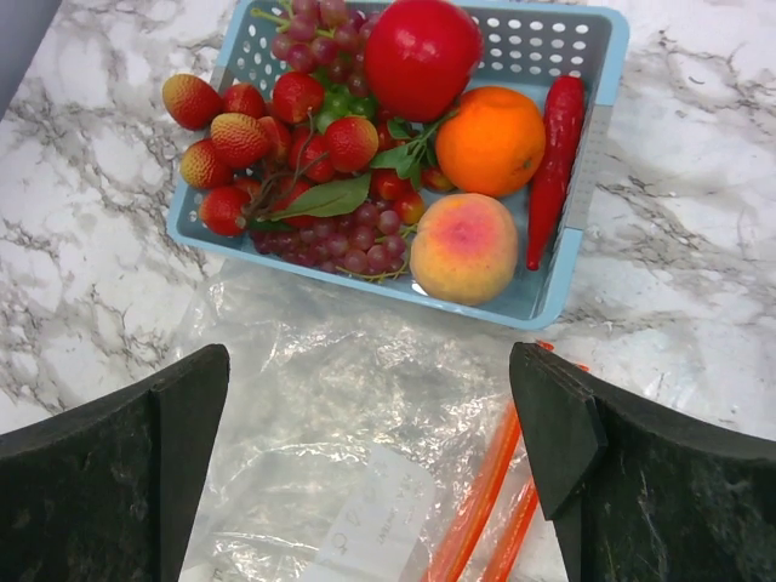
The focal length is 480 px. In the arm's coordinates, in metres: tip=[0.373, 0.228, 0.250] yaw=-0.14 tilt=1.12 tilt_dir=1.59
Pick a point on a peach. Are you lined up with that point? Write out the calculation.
Peach: at (464, 245)
Going straight down, the gripper lands at: (465, 377)
Error right in the image: about 0.013 m
Error up in the image: about 0.082 m
Image right, in the arm's axes = (cos(yaw), sin(yaw)) = (cos(-0.14), sin(-0.14)) = (0.990, -0.140)
Image up, in the arm's axes = (-sin(yaw), cos(yaw)) = (0.140, 0.990)
Move = error right * image right + error up * image up = 0.013 * (0.990, -0.140) + 0.082 * (0.140, 0.990) = (0.024, 0.079) m
New position = tip + move = (0.373, 0.228) + (0.024, 0.079) = (0.397, 0.307) m
Distance to move = sqrt(0.024^2 + 0.079^2) = 0.083 m
Lined up (within 0.02 m)? 0.083 >= 0.02, so no
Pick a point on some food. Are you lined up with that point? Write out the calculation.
Food: at (491, 144)
Going straight down, the gripper lands at: (465, 377)
Error right in the image: about 0.034 m
Error up in the image: about 0.149 m
Image right, in the arm's axes = (cos(yaw), sin(yaw)) = (cos(-0.14), sin(-0.14)) = (0.990, -0.140)
Image up, in the arm's axes = (-sin(yaw), cos(yaw)) = (0.140, 0.990)
Move = error right * image right + error up * image up = 0.034 * (0.990, -0.140) + 0.149 * (0.140, 0.990) = (0.055, 0.143) m
New position = tip + move = (0.373, 0.228) + (0.055, 0.143) = (0.428, 0.371) m
Distance to move = sqrt(0.055^2 + 0.143^2) = 0.153 m
Lined up (within 0.02 m)? 0.153 >= 0.02, so no
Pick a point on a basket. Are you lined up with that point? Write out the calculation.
Basket: at (537, 43)
Going straight down, the gripper lands at: (465, 377)
Error right in the image: about 0.069 m
Error up in the image: about 0.230 m
Image right, in the arm's axes = (cos(yaw), sin(yaw)) = (cos(-0.14), sin(-0.14)) = (0.990, -0.140)
Image up, in the arm's axes = (-sin(yaw), cos(yaw)) = (0.140, 0.990)
Move = error right * image right + error up * image up = 0.069 * (0.990, -0.140) + 0.230 * (0.140, 0.990) = (0.101, 0.218) m
New position = tip + move = (0.373, 0.228) + (0.101, 0.218) = (0.474, 0.446) m
Distance to move = sqrt(0.101^2 + 0.218^2) = 0.240 m
Lined up (within 0.02 m)? 0.240 >= 0.02, so no
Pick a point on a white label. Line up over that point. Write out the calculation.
White label: at (370, 540)
Going straight down, the gripper lands at: (465, 377)
Error right in the image: about -0.065 m
Error up in the image: about -0.111 m
Image right, in the arm's axes = (cos(yaw), sin(yaw)) = (cos(-0.14), sin(-0.14)) = (0.990, -0.140)
Image up, in the arm's axes = (-sin(yaw), cos(yaw)) = (0.140, 0.990)
Move = error right * image right + error up * image up = -0.065 * (0.990, -0.140) + (-0.111) * (0.140, 0.990) = (-0.080, -0.101) m
New position = tip + move = (0.373, 0.228) + (-0.080, -0.101) = (0.293, 0.127) m
Distance to move = sqrt((-0.080)^2 + (-0.101)^2) = 0.129 m
Lined up before moving (within 0.02 m)? 0.129 >= 0.02, so no
